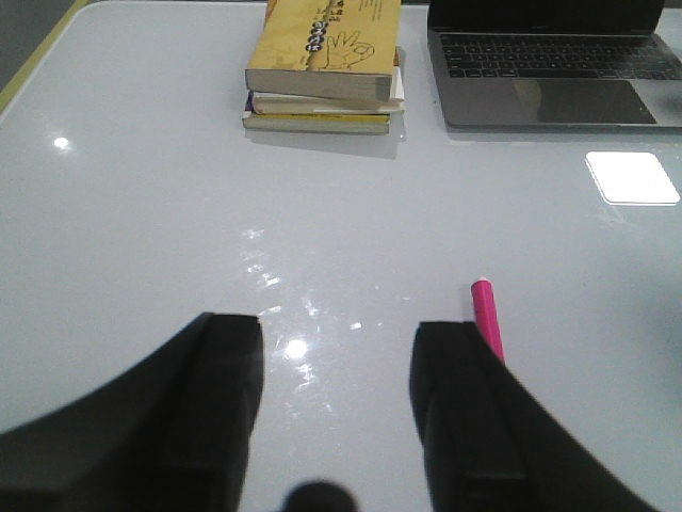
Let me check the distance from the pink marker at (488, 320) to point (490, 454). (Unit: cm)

~31.5 cm

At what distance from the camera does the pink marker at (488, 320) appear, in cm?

~37.7 cm

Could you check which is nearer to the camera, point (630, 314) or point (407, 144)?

Point (630, 314)

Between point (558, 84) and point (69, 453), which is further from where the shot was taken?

Point (558, 84)

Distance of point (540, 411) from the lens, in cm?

~8.5 cm

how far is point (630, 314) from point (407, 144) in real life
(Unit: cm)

~25.6 cm

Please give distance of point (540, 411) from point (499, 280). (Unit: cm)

~35.0 cm

